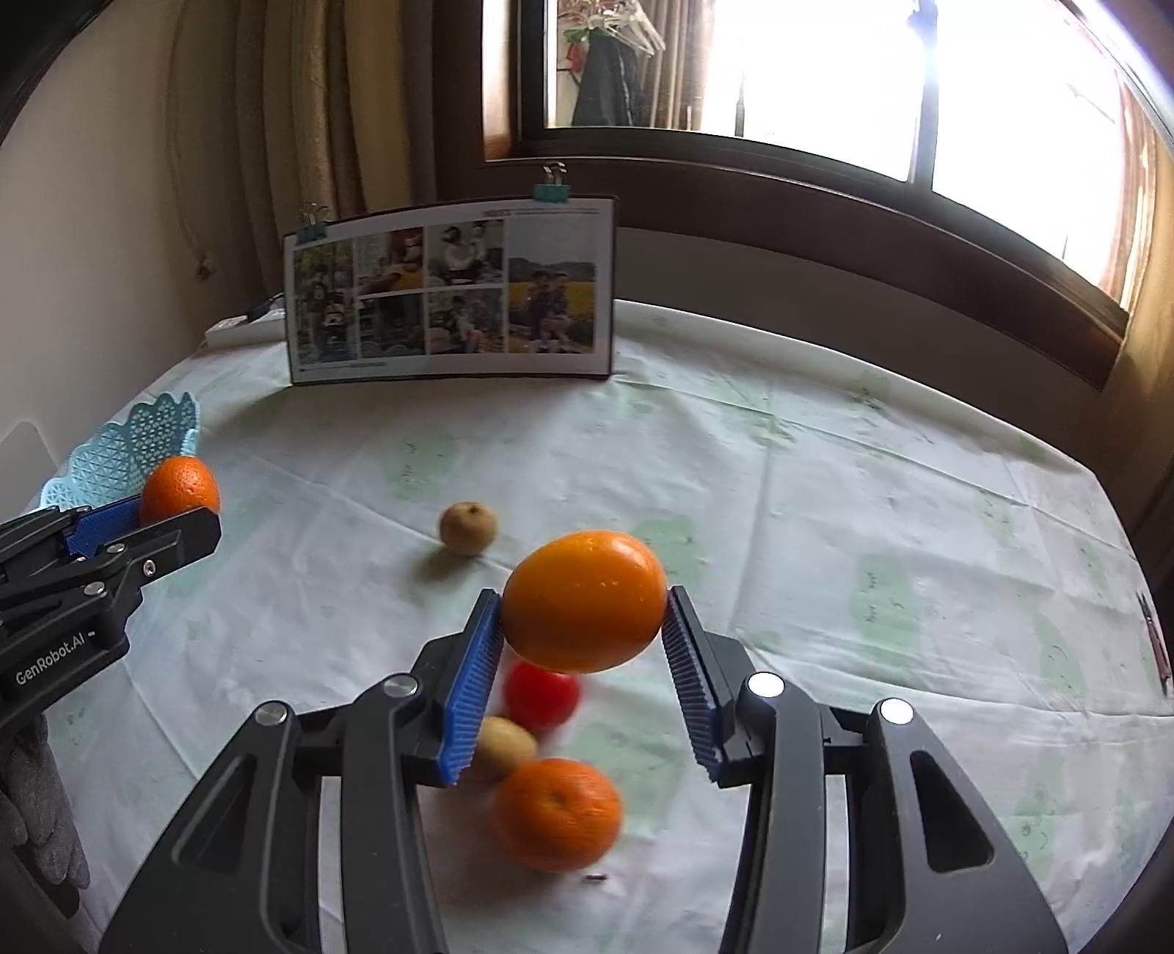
Identify whichever of the cloth at column 882, row 538 and the large orange at column 585, row 601 lies farther from the camera. the cloth
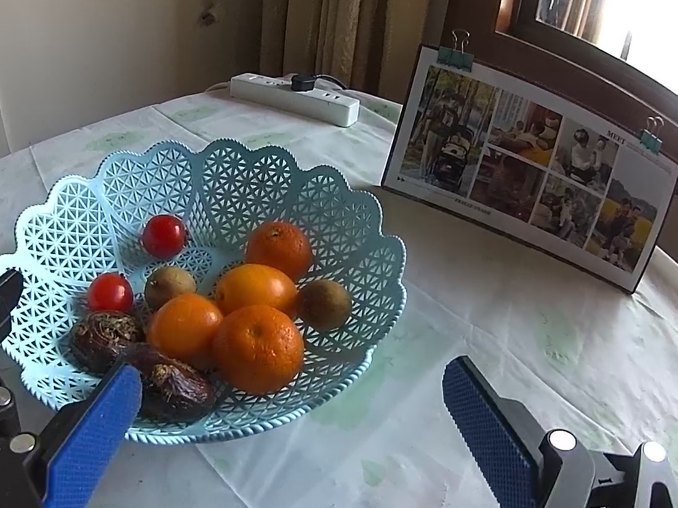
Identify whichever of the brown kiwi at column 324, row 302 and the red cherry tomato at column 164, row 238 lies farther from the camera. the red cherry tomato
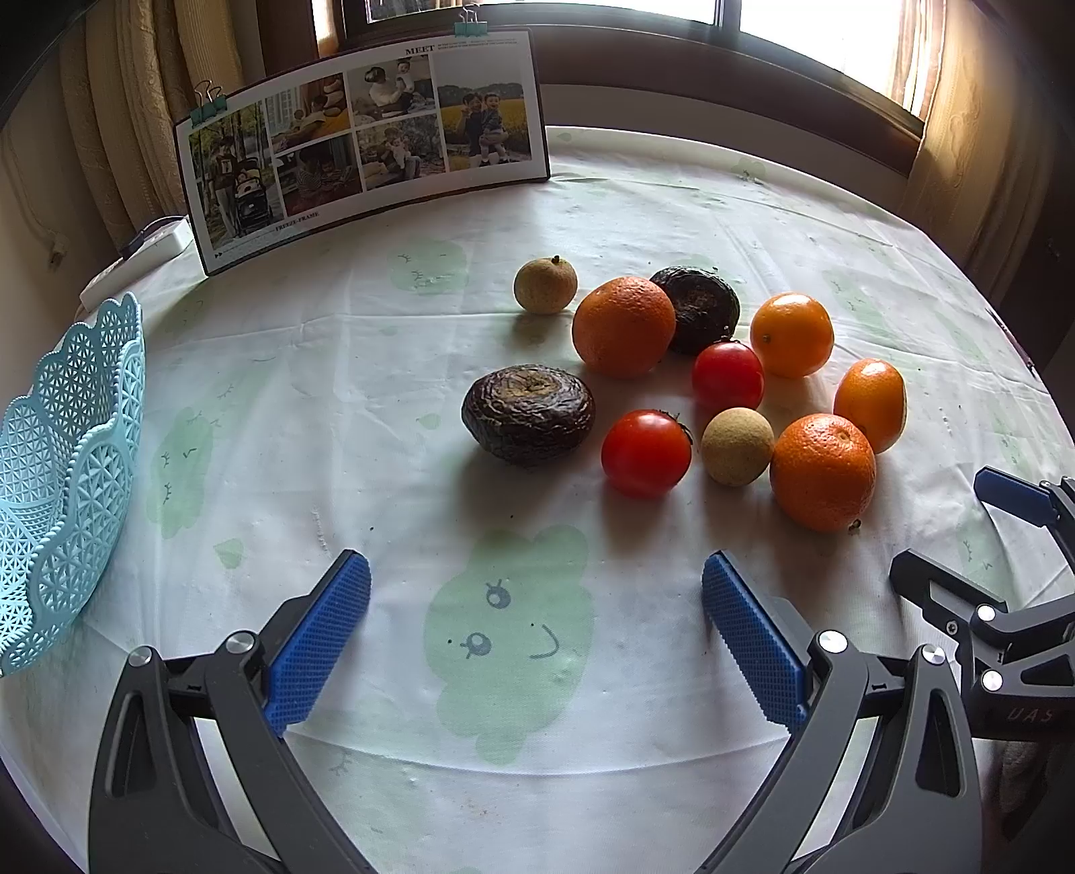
Identify whichever of the dark wrinkled fruit at column 528, row 414 and the clipped photo board at column 353, row 134 lies farther from the camera. the clipped photo board
